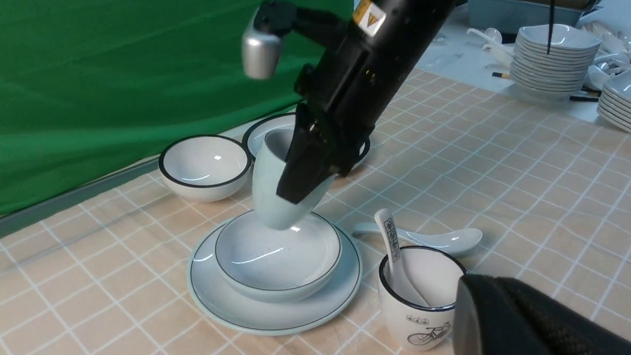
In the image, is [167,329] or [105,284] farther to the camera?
[105,284]

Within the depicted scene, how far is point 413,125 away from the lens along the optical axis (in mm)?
804

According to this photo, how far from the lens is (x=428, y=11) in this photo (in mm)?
302

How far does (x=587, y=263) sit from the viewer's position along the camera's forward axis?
531 mm

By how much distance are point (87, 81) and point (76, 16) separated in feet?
0.257

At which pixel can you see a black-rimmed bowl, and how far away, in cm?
[206, 165], 62.8 cm

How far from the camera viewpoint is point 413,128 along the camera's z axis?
2.602 ft

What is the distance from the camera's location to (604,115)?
799 millimetres

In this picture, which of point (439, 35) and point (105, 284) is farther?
point (439, 35)

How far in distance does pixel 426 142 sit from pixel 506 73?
387 millimetres

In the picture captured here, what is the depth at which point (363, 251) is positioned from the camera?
53.9cm

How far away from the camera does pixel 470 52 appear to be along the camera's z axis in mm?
1118

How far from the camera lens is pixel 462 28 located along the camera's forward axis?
4.176 ft

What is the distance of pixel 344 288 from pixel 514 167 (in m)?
0.369

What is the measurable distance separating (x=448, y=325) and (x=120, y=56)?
0.512 metres

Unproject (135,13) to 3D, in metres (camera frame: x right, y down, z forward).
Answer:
(-0.230, -0.210, 0.611)

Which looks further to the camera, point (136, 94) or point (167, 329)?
point (136, 94)

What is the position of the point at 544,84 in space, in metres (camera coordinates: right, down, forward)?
(0.414, -0.169, 0.864)
